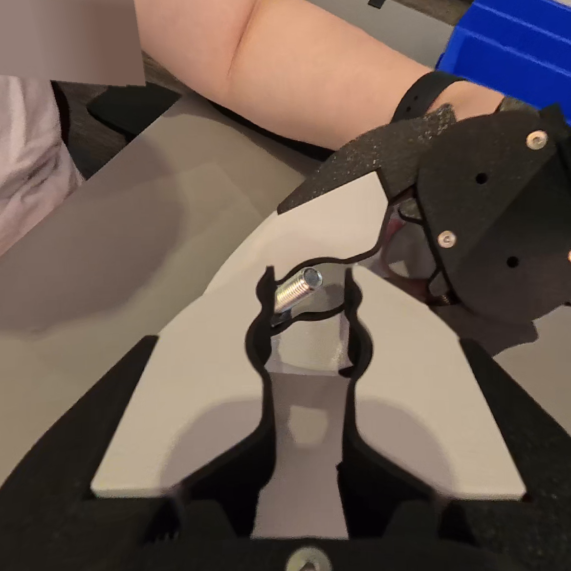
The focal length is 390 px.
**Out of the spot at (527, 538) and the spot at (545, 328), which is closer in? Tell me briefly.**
Closer: the spot at (527, 538)

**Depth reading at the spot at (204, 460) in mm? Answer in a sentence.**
Its depth is about 66 millimeters.

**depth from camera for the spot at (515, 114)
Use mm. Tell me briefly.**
127 millimeters.

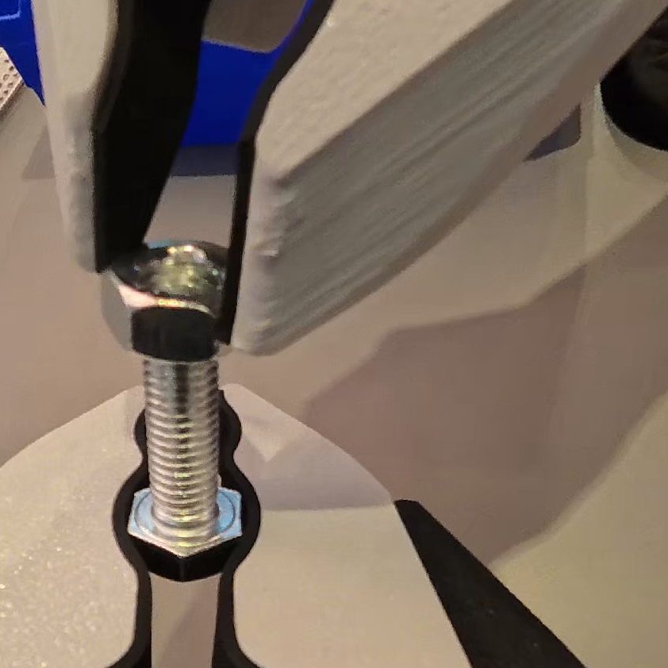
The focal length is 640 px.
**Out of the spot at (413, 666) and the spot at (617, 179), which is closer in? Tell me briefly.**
Closer: the spot at (413, 666)

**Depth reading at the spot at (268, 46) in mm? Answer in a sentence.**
Its depth is about 113 millimeters.

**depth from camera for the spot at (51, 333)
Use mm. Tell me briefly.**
319 millimeters.

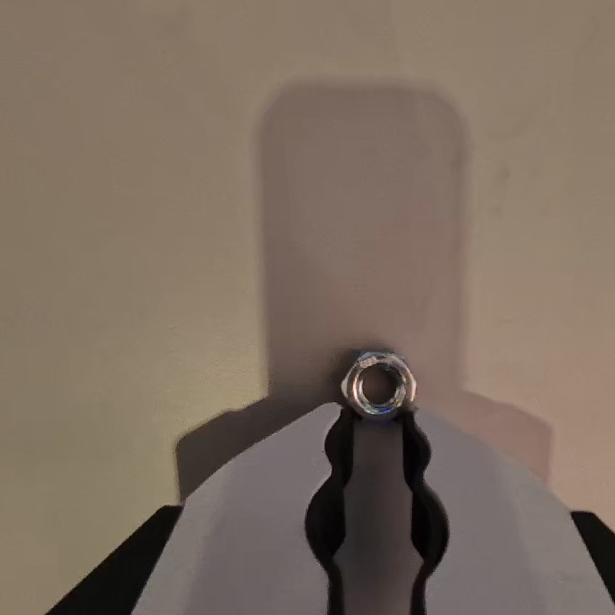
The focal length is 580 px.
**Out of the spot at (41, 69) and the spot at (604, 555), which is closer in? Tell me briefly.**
Closer: the spot at (604, 555)

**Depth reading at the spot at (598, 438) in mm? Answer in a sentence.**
Its depth is about 142 millimeters.

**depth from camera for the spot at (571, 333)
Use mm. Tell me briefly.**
144 millimeters.

